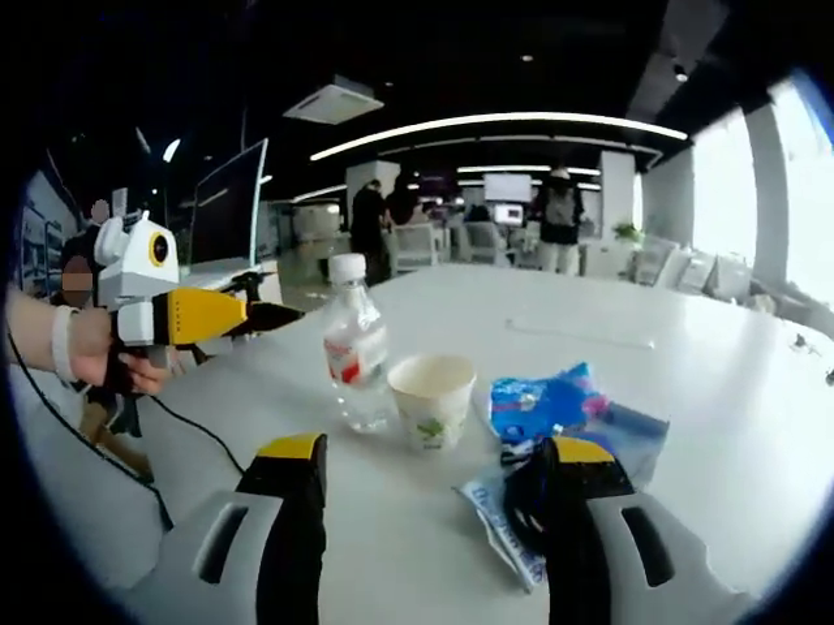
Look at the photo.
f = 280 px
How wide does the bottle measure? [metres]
0.056
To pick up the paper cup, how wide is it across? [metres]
0.058
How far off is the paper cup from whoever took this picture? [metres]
0.259
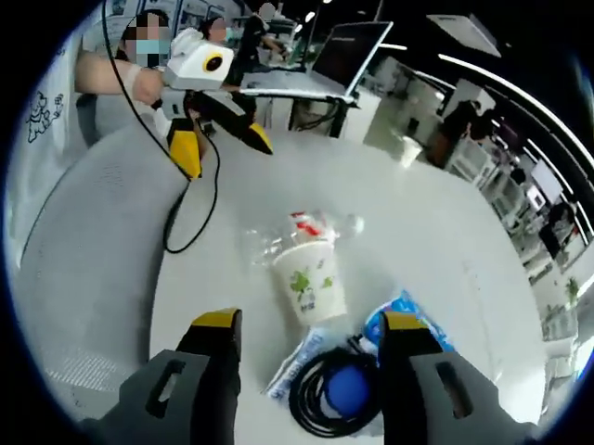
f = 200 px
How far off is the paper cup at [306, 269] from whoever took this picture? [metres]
0.196
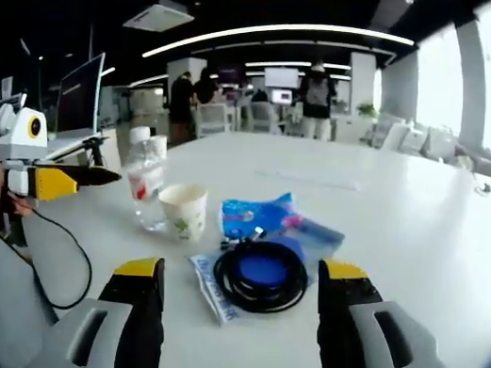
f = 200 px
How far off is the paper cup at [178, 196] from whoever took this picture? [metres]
0.316
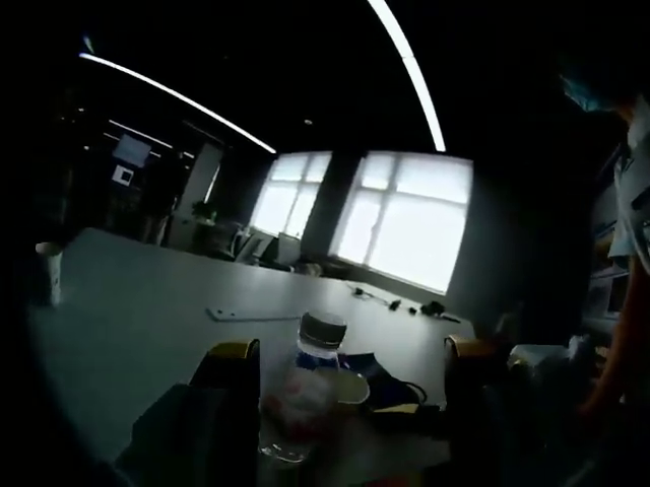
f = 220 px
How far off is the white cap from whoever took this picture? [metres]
0.136
